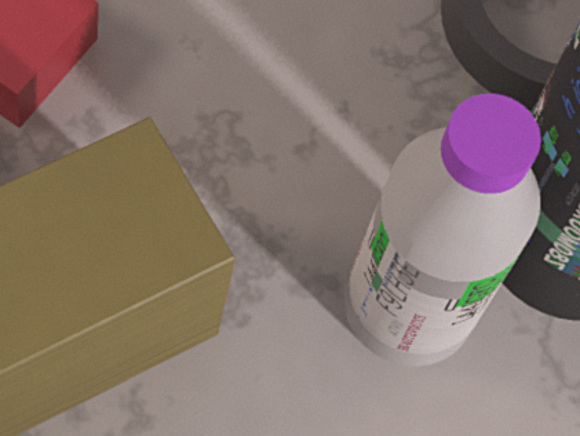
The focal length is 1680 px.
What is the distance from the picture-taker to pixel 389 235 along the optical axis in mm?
594

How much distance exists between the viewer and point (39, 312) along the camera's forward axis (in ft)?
1.897

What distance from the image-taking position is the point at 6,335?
1.880ft

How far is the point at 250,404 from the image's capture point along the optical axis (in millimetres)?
658

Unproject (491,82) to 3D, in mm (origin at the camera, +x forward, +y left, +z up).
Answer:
(722, -85, 58)

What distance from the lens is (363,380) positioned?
2.190 feet

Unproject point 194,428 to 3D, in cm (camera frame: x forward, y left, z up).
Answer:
(65.1, 3.7, -8.2)

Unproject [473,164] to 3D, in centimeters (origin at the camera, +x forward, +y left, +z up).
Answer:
(54.2, -5.8, 1.7)

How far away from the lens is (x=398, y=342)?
0.652 metres

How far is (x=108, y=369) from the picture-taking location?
629 millimetres

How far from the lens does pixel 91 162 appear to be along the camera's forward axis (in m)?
0.604

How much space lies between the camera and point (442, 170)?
0.560m
